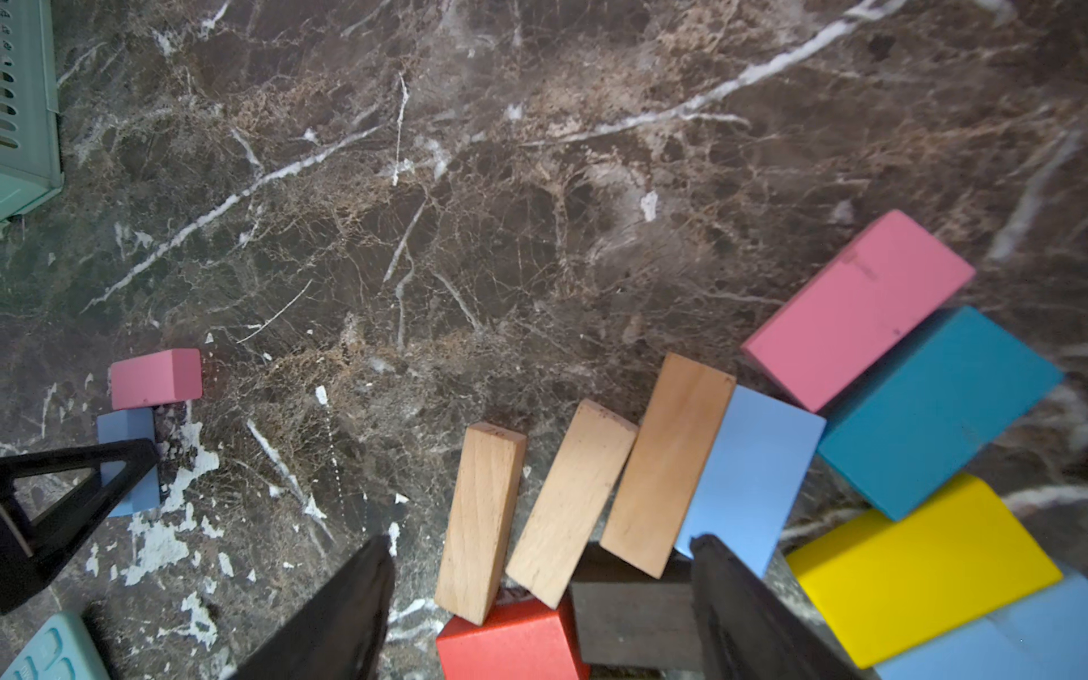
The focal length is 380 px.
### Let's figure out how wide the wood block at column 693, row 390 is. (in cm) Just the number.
2.5

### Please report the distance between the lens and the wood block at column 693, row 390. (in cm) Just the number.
14.0

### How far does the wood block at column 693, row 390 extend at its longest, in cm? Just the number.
7.4

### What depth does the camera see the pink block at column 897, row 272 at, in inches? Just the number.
4.8

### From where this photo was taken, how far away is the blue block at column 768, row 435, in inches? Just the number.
5.2

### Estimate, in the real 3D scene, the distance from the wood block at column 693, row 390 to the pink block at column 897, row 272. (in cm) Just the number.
7.2

